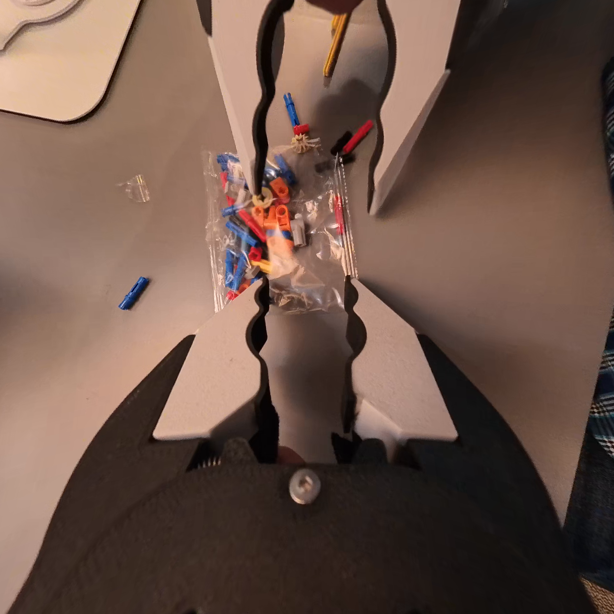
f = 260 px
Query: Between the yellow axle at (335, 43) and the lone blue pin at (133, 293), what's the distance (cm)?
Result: 20.9 centimeters
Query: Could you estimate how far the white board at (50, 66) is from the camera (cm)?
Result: 19.6 centimeters
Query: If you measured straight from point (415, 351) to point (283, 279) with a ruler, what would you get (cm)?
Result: 9.5 centimeters
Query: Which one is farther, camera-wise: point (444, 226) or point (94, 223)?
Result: point (94, 223)
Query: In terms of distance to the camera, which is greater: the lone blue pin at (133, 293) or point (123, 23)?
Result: point (123, 23)
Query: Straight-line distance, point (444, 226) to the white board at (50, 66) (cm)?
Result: 31.2 centimeters
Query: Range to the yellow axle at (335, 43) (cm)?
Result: 16.9 centimeters
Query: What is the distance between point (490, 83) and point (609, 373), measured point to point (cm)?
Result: 18.2 centimeters
